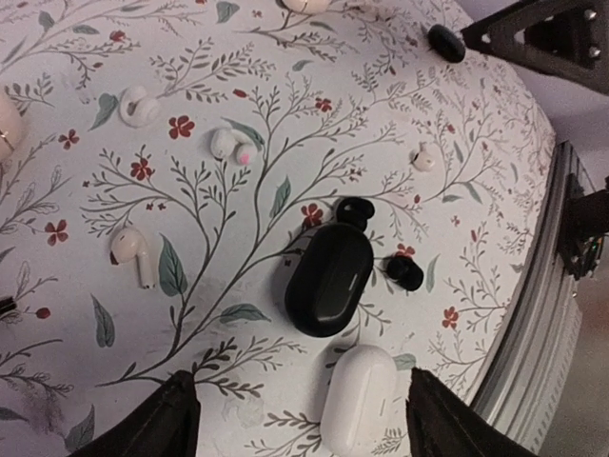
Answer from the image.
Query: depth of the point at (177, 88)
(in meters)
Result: 0.184 meters
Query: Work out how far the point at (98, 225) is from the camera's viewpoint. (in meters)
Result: 0.145 meters
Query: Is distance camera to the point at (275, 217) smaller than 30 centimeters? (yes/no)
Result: yes
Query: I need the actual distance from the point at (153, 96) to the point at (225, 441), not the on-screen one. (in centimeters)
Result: 20.1 centimeters
